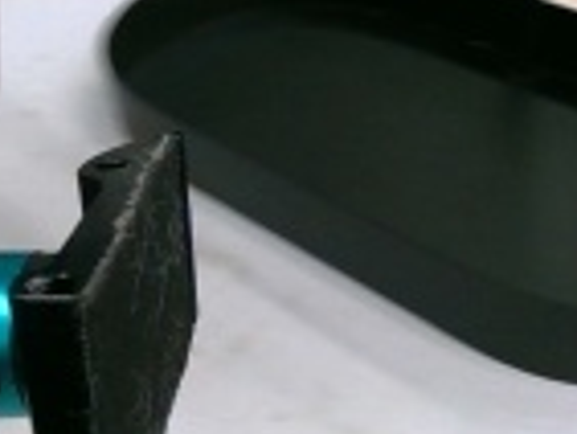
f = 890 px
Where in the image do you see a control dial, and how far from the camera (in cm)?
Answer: not in view
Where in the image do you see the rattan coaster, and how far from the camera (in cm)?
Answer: no rattan coaster visible
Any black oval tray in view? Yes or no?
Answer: yes
